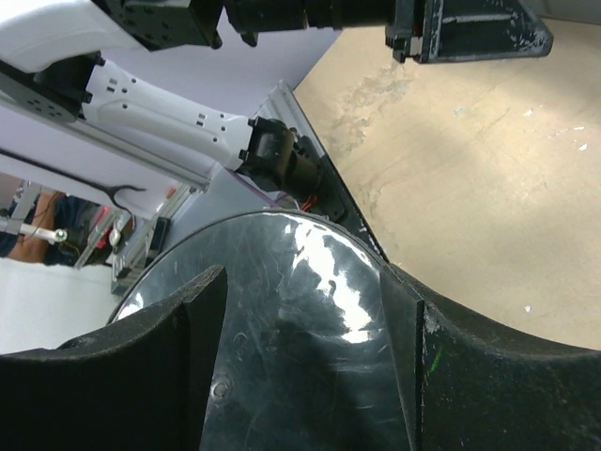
Question: Would point <419, 251> be farther from the viewpoint than point <479, 23>? Answer yes or no.
Answer: Yes.

Question: Which of point <327, 163> and point <392, 325> is at the greater distance from the camera?
Answer: point <327, 163>

Question: Distance from point <479, 23> to point <392, 325>, in cm? Digits only.
Answer: 19.7

Question: What depth would a depth sensor at the camera report for point <379, 367>, in cm? Digits only.
Answer: 14.8

Question: Is point <124, 320> less than 20 cm out from the lens? Answer yes or no.
Answer: Yes.

Question: Tell me the distance between the camera and point <240, 74>. Measure in cm. Digits only.
Answer: 73.3

